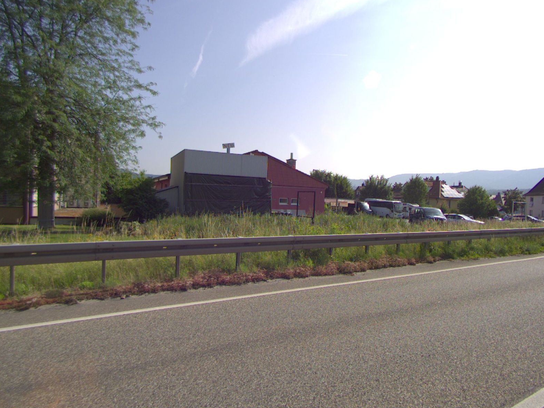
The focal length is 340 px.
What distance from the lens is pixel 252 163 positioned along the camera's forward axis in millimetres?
24430

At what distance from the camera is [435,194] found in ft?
250

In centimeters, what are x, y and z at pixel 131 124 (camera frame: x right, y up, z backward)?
(-809, 440, -1921)

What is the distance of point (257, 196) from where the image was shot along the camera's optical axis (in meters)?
24.7

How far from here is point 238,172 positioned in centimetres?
2401

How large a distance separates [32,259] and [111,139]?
1796 cm

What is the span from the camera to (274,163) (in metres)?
31.8

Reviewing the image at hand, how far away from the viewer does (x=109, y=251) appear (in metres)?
5.49

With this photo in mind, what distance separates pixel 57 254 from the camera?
5066 millimetres

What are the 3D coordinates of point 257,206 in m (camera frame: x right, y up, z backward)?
(-1.06, -0.19, -24.80)

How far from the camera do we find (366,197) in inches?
2605

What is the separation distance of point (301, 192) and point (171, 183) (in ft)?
42.7

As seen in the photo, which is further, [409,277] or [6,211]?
[6,211]

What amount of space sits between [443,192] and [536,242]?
68.1 m

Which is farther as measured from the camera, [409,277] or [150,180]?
[150,180]

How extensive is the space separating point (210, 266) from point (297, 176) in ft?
86.7

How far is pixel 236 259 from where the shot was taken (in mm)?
7298

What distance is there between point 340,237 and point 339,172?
64112 millimetres

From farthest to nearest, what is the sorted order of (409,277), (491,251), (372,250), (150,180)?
(150,180) > (491,251) > (372,250) > (409,277)

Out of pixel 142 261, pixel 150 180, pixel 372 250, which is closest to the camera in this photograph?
pixel 142 261

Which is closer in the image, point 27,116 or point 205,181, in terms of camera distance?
point 27,116

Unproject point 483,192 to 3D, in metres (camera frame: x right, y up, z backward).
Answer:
(43.17, 2.22, -72.01)

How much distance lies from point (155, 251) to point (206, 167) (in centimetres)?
1753
